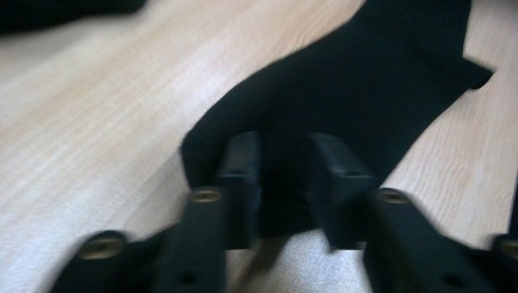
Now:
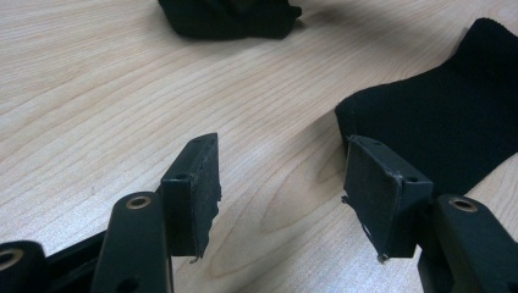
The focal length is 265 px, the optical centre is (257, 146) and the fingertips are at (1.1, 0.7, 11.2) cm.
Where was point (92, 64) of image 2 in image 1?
out of view
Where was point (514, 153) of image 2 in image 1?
[431, 122]
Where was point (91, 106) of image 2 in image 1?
out of view
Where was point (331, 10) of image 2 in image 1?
out of view
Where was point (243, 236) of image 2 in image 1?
out of view
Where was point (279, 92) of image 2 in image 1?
[125, 96]
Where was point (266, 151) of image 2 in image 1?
[100, 191]
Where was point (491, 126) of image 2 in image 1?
[407, 91]
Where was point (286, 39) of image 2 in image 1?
[140, 12]
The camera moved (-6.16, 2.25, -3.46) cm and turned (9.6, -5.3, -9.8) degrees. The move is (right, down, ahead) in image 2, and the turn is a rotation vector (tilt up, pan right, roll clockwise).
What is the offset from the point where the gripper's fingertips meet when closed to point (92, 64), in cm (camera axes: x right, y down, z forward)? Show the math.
In image 1: out of view, so can't triangulate
Depth by eye ~ 15.6 cm
Right of the camera = (x - centre x) * depth / focal length = (92 - 257) * 15.6 / 265 = -9.7 cm
Down from the camera = (y - centre y) * depth / focal length = (64 - 146) * 15.6 / 265 = -4.8 cm
Offset = (right, down, depth) - fingertips = (-9.7, -4.8, 15.6) - (1.1, 0.7, 11.2) = (-10.8, -5.5, 4.4) cm
Between the fingers? no
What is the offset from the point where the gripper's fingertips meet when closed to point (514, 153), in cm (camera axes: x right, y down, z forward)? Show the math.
In image 1: (431, 122)
Lens distortion: small
Corrected for the turn = (431, 122) rotated by (-9.6, 5.3, 9.8) degrees = (468, 201)
Shift in y = 201 - 153 = 48 px
Pixels from centre = 201 - 146 = 55 px
Depth = (focal length * move down - pixels from centre * move ahead) / shift = (265 * 2.25 - 55 * (-3.46)) / 48 = (596.25 - (-190.3)) / 48 = 786.55 / 48 = 16.4 cm
Right of the camera ~ 16.1 cm
Down from the camera ~ 0.4 cm
Offset = (right, down, depth) - fingertips = (16.1, 0.4, 16.4) - (1.1, 0.7, 11.2) = (15.0, -0.3, 5.2) cm
Between the fingers? no
